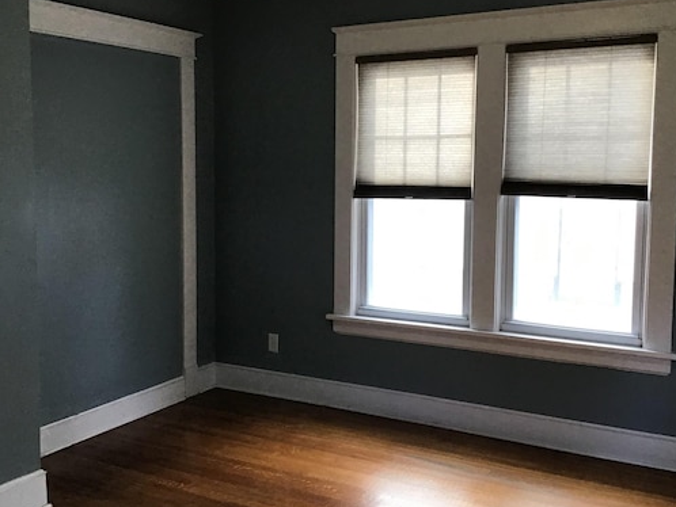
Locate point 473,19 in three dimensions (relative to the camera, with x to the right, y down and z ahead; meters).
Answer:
(0.69, -1.20, 4.15)

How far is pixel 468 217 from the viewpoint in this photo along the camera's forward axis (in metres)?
4.32

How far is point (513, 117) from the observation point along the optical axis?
4.10 metres

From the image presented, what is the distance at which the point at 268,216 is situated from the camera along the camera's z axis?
4934 mm

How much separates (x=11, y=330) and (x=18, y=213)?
1.53 ft

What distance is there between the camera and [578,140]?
3.95 meters

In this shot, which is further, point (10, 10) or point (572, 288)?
point (572, 288)

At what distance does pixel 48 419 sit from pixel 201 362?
1.24 m

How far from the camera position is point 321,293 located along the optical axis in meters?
4.81

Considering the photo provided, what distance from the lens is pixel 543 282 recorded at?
420cm

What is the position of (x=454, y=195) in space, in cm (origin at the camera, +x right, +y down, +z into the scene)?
(61, -31, 429)

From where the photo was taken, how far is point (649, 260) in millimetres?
3865

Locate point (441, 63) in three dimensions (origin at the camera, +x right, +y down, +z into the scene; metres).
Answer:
(0.55, -1.01, 4.28)

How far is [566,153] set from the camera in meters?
3.98

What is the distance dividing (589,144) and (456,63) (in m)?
0.83

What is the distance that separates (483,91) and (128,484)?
2580 millimetres

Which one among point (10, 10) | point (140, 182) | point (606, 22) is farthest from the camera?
point (140, 182)

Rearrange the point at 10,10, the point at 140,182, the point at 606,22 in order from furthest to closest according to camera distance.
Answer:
the point at 140,182 > the point at 606,22 > the point at 10,10

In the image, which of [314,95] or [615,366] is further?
[314,95]

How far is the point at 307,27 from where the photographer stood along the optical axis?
4672 millimetres

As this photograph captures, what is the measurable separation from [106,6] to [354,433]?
8.63 ft

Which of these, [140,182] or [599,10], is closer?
[599,10]

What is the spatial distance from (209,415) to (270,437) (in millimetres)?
510
